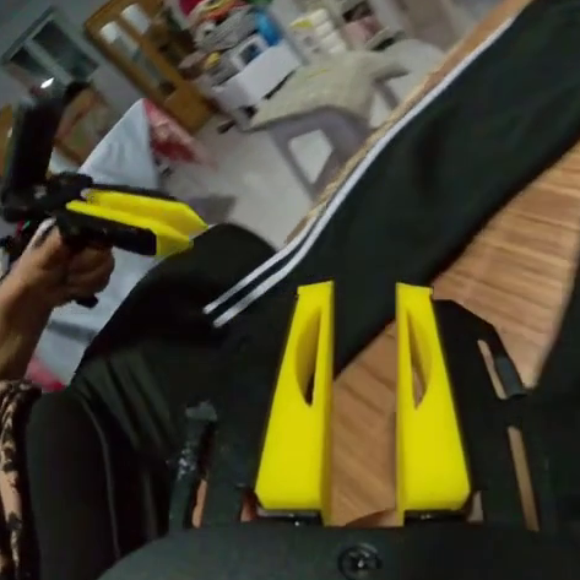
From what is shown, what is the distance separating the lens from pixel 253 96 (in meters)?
2.732

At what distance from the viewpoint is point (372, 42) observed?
2528 millimetres

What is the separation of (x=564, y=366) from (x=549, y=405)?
0.036 m

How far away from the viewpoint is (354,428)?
1.099 ft

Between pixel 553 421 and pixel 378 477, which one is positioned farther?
pixel 378 477

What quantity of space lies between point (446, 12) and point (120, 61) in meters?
5.321

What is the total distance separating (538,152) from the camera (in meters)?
0.315

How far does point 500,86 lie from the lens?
1.338ft

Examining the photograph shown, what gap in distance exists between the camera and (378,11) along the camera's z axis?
242.4cm

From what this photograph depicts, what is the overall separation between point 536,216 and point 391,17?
3.204m

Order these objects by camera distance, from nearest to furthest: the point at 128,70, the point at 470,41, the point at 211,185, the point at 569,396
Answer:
the point at 569,396
the point at 470,41
the point at 211,185
the point at 128,70

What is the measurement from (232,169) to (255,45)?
44.89 inches

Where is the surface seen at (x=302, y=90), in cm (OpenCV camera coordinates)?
(1.5, -69.1, 108.7)

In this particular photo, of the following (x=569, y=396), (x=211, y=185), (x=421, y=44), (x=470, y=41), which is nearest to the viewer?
(x=569, y=396)

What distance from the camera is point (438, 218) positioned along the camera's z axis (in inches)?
14.65

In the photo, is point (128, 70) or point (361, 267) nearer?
point (361, 267)

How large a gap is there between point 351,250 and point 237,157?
3130mm

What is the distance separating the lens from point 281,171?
8.182ft

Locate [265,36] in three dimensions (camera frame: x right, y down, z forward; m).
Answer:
(-0.323, -2.204, 2.578)

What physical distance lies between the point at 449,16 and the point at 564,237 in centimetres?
204.8

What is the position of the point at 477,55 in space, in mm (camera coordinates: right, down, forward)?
(318, -441, 481)

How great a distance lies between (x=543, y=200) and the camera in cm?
30.1

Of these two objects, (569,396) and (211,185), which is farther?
(211,185)
